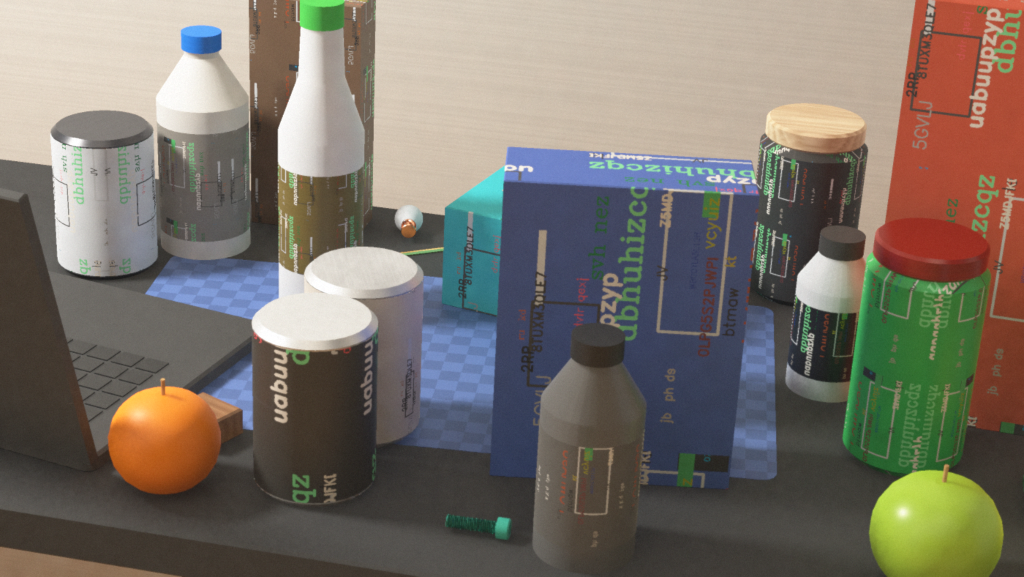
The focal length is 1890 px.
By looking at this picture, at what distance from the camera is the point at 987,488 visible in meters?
1.19

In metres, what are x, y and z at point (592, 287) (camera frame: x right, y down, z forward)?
(0.048, -0.001, 1.115)

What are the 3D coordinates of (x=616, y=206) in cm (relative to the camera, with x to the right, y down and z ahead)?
(6.0, -4.7, 109.3)

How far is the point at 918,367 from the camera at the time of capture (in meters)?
1.16

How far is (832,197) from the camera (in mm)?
1379

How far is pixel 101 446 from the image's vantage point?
115.8 centimetres

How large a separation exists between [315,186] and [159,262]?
197 millimetres

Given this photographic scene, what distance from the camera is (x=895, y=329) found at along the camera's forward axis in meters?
1.15

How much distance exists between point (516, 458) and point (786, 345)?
0.929 feet

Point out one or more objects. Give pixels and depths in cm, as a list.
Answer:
- jar [917, 345]: 115.0 cm
- bulb [408, 220]: 149.7 cm

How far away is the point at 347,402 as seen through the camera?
1.10m

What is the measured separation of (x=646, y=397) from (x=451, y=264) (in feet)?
0.92

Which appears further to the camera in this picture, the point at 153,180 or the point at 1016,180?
the point at 153,180

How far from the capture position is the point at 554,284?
3.658 feet

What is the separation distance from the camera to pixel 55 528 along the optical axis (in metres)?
1.11

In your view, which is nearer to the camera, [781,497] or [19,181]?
[781,497]

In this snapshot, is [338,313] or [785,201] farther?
[785,201]

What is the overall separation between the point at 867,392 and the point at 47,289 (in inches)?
19.70
